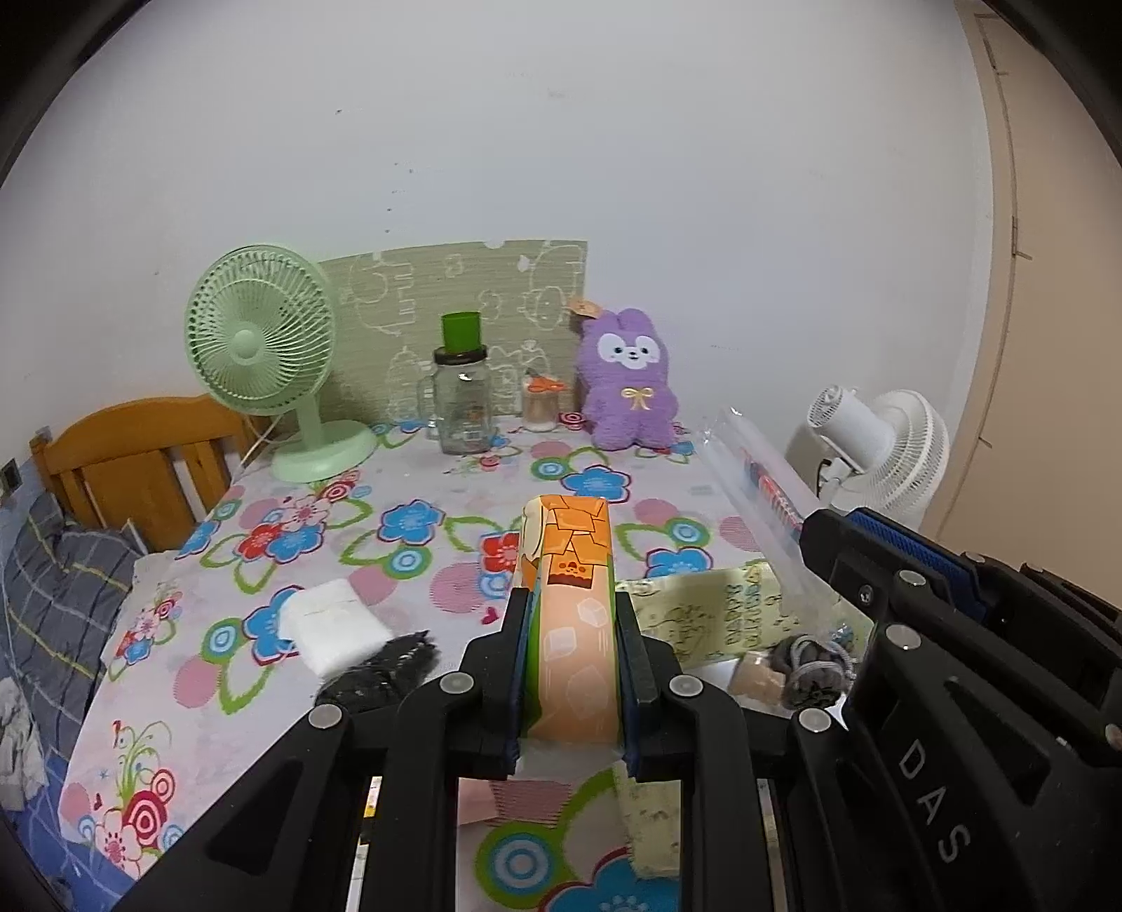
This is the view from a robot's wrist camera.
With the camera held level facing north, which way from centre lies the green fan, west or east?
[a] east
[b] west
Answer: b
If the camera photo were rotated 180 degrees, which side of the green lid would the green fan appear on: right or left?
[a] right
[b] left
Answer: a
